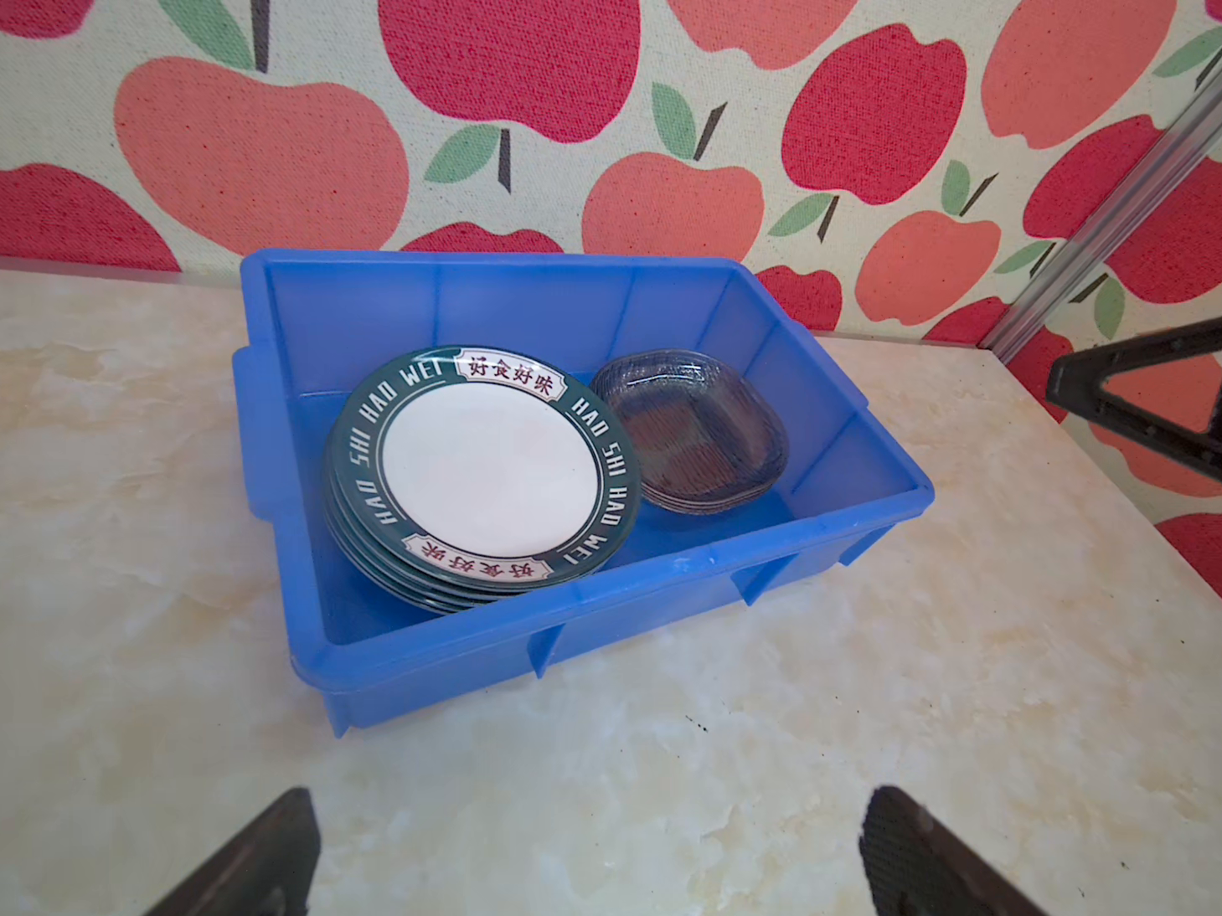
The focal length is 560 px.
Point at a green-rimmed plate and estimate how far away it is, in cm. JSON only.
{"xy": [479, 455], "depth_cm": 36.6}
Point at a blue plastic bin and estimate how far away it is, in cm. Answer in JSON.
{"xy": [339, 308], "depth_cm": 34.5}
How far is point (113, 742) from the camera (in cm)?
24.5
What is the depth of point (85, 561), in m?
0.29
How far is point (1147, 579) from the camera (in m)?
0.53
